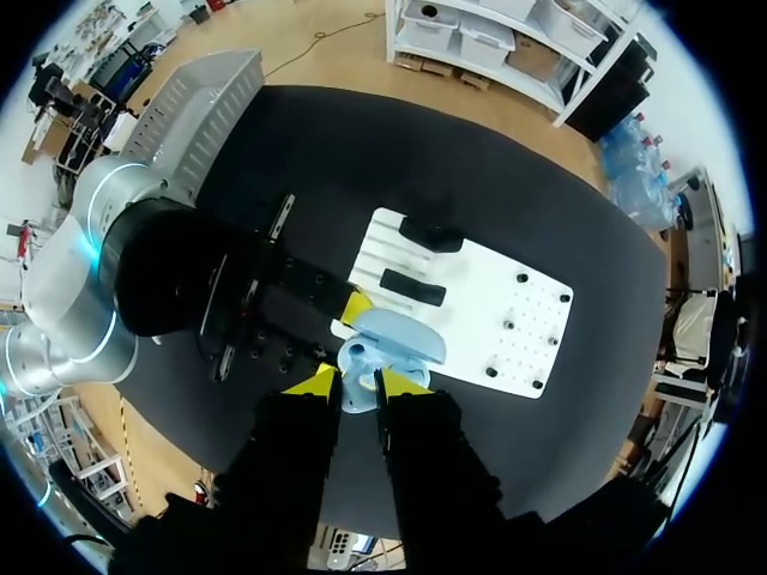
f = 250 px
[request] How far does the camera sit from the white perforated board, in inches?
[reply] 10.8 inches.
